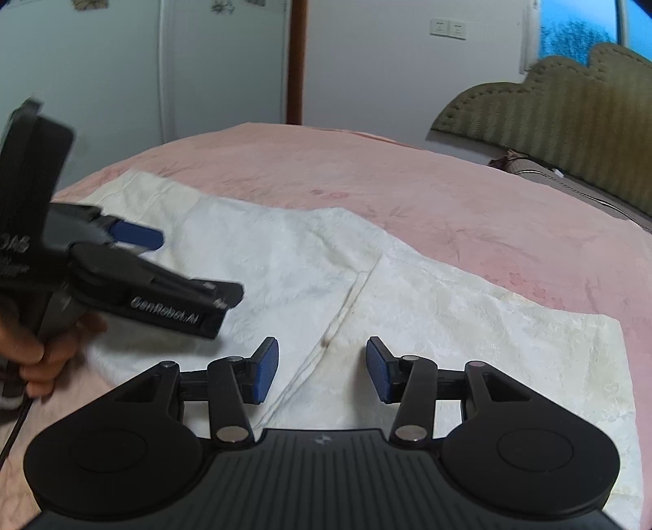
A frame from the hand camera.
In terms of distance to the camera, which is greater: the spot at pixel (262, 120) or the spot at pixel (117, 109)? The spot at pixel (262, 120)
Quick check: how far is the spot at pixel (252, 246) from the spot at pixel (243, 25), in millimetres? 1324 mm
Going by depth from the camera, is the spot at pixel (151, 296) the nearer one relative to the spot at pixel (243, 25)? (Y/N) Y
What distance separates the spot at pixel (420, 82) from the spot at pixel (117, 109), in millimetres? 1262 mm
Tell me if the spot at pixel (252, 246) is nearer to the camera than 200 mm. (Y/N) N
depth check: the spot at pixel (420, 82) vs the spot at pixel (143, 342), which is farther The spot at pixel (420, 82)
